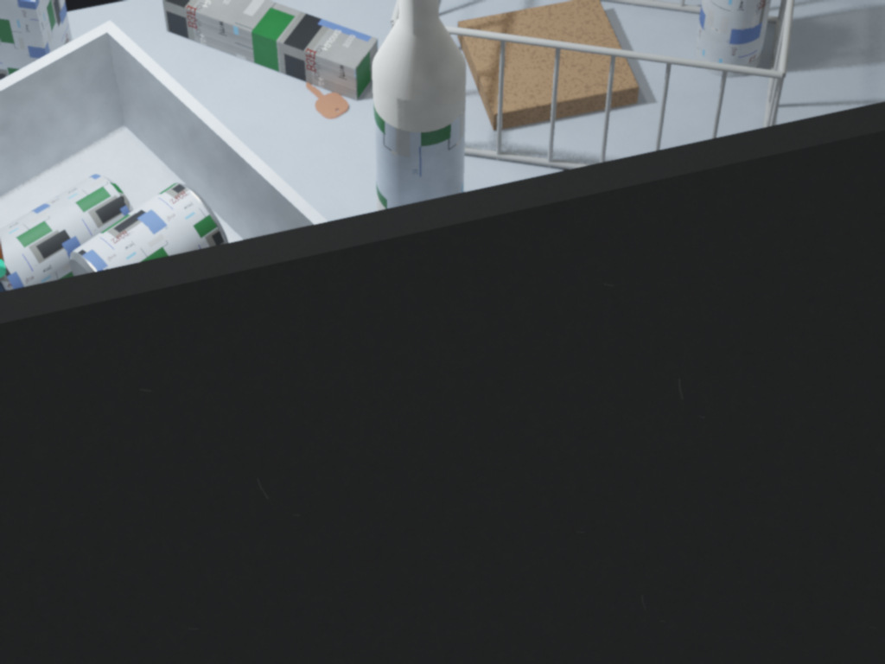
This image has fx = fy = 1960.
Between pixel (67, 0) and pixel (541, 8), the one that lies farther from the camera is pixel (67, 0).
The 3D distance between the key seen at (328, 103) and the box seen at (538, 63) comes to 20 cm.
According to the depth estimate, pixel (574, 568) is 134 cm from the camera.
